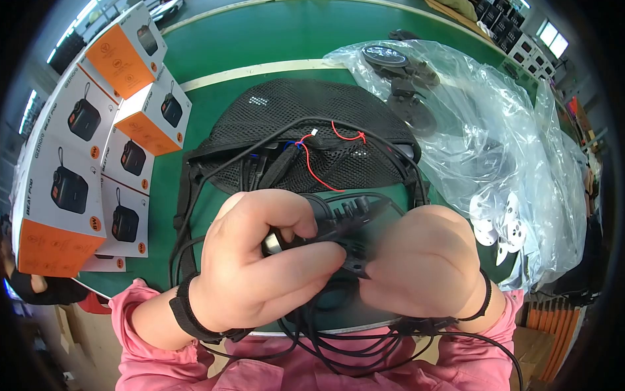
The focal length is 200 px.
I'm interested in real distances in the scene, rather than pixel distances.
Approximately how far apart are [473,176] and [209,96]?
1.523 feet

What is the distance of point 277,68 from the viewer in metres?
0.31

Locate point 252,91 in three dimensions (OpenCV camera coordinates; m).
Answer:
(-0.077, -0.136, 0.232)

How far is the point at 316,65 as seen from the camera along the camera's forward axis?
0.31 m

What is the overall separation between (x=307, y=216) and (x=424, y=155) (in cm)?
23.6

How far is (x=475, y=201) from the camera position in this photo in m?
0.24

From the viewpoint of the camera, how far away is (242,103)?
0.23 m

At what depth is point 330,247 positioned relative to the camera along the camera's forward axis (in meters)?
0.10

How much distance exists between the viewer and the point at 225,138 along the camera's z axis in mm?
199

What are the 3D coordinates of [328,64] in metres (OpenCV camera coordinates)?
(0.031, -0.234, 0.309)

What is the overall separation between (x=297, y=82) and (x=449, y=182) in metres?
0.25

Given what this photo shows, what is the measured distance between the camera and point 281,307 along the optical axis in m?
0.11

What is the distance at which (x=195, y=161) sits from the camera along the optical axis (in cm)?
24.1

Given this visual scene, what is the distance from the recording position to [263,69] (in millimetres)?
306

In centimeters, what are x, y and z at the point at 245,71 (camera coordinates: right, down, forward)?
(-12.1, -22.8, 30.7)
